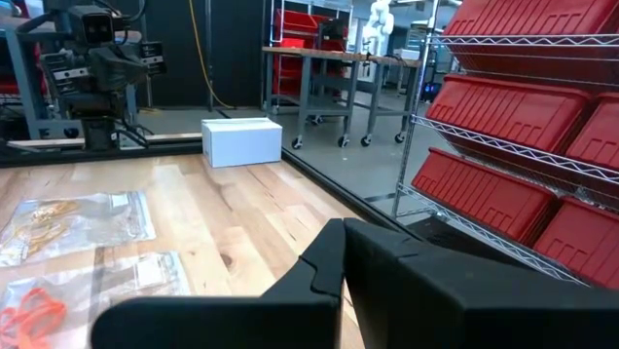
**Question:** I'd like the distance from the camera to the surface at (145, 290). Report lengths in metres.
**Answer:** 0.314 metres.

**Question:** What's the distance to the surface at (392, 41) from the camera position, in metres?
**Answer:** 3.952 metres.

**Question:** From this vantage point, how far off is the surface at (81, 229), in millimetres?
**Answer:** 406 millimetres.

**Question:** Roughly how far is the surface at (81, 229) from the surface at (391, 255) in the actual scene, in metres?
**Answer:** 0.464 metres.

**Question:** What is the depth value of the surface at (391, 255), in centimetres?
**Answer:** 6.8 centimetres.

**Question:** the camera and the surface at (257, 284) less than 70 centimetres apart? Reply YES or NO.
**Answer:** YES.

